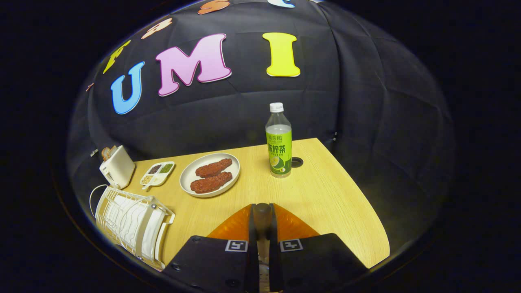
Estimate how far from the lens the plate at (189,177) is. [cm] Round it. Just the number.

38

gripper aperture needed for the bottle? [cm] Round it. Just the number.

6

Give an estimate of the distance between the plate at (189,177) and the small divided dish at (160,169). [cm] Round it. Just the number.

19

From the camera, how far is the small divided dish at (160,169)? [cm] Round it. Just the number.

42

